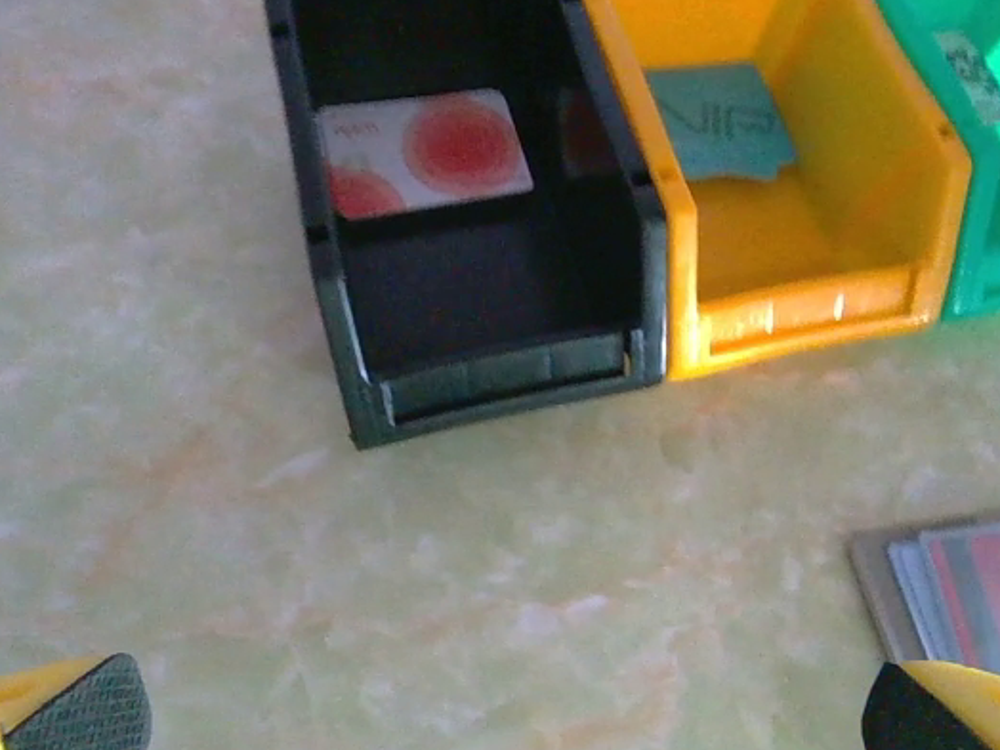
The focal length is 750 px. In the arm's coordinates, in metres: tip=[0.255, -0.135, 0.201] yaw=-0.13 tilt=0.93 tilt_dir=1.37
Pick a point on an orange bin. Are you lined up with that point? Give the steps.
Orange bin: at (831, 252)
Going straight down, the gripper lands at: (461, 711)
Error right in the picture ≈ 0.164 m
Error up in the picture ≈ 0.199 m
Picture right, in the arm's axes = (cos(yaw), sin(yaw)) = (cos(-0.13), sin(-0.13)) = (0.992, -0.130)
Picture up, in the arm's axes = (-sin(yaw), cos(yaw)) = (0.130, 0.992)
Move = error right × picture right + error up × picture up = 0.164 × (0.992, -0.130) + 0.199 × (0.130, 0.992) = (0.189, 0.176) m
New position = tip + move = (0.255, -0.135) + (0.189, 0.176) = (0.444, 0.041) m
Length of the move = √(0.189² + 0.176²) = 0.258 m
Lined up (within 0.02 m)? 0.258 ≥ 0.02, so no
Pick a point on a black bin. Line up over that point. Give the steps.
Black bin: at (483, 306)
Going straight down, the gripper lands at: (461, 711)
Error right in the picture ≈ 0.004 m
Error up in the picture ≈ 0.161 m
Picture right, in the arm's axes = (cos(yaw), sin(yaw)) = (cos(-0.13), sin(-0.13)) = (0.992, -0.130)
Picture up, in the arm's axes = (-sin(yaw), cos(yaw)) = (0.130, 0.992)
Move = error right × picture right + error up × picture up = 0.004 × (0.992, -0.130) + 0.161 × (0.130, 0.992) = (0.025, 0.159) m
New position = tip + move = (0.255, -0.135) + (0.025, 0.159) = (0.280, 0.024) m
Length of the move = √(0.025² + 0.159²) = 0.161 m
Lined up before the move (within 0.02 m)? 0.161 ≥ 0.02, so no
